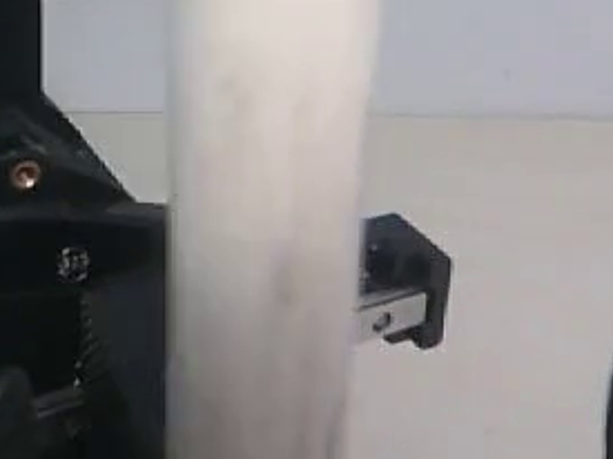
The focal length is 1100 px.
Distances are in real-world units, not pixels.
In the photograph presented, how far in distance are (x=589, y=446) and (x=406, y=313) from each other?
10.7 cm

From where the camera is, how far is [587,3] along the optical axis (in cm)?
56.0

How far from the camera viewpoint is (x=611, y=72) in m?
0.581

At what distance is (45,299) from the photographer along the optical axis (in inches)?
6.38

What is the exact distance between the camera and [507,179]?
2.053ft

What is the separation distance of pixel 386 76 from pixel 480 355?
27.3cm

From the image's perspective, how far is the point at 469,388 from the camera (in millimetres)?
490

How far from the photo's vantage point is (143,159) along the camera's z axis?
3.340ft

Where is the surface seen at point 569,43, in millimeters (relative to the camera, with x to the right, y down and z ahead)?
(142, -100, 588)

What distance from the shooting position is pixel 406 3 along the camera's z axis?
66.1 centimetres

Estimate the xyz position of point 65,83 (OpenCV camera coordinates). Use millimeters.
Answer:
(-271, -164, 1224)

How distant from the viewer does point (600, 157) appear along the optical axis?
1.945 ft

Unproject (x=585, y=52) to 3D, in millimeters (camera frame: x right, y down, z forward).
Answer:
(150, -95, 585)

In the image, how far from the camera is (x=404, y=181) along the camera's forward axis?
0.695 meters
